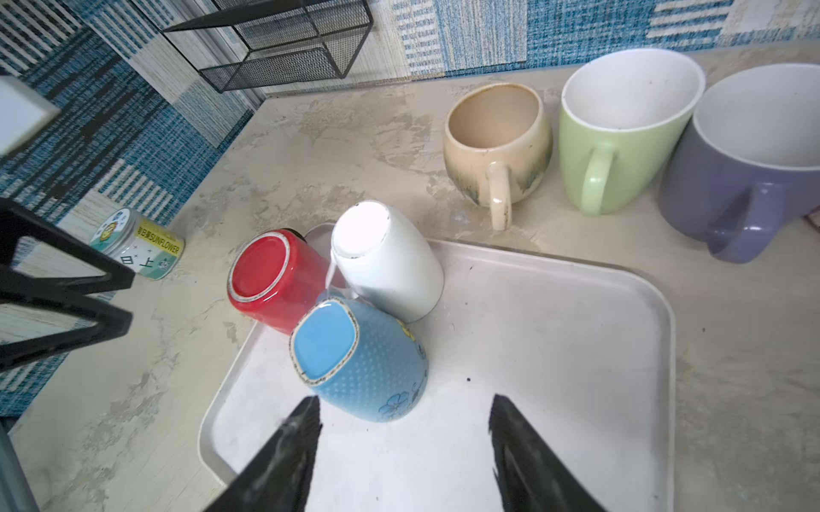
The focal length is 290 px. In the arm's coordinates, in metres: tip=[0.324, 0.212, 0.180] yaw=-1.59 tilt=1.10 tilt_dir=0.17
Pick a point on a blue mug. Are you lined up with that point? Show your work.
Blue mug: at (359, 363)
Spot straight below the gripper: (480, 445)
Offset right in the image ~ -0.060 m
Offset up in the image ~ 0.039 m
Image right, in the arm's axes = (cos(yaw), sin(yaw)) = (cos(-1.59), sin(-1.59)) = (-0.019, -1.000)
Image up, in the arm's axes = (-sin(yaw), cos(yaw)) = (1.000, -0.019)
Move = offset right * image right + offset up * image up = -0.060 * (-0.019, -1.000) + 0.039 * (1.000, -0.019) = (0.040, 0.059) m
Target = tip + move = (0.324, 0.212) + (0.040, 0.059) = (0.364, 0.271) m
Length of the move = sqrt(0.040**2 + 0.059**2) = 0.071 m
Lined up (within 0.02 m)? 0.071 >= 0.02, so no
